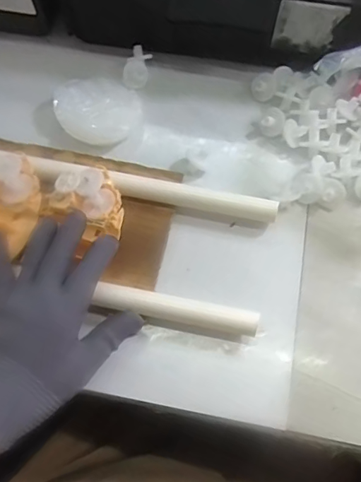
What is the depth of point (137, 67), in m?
0.465
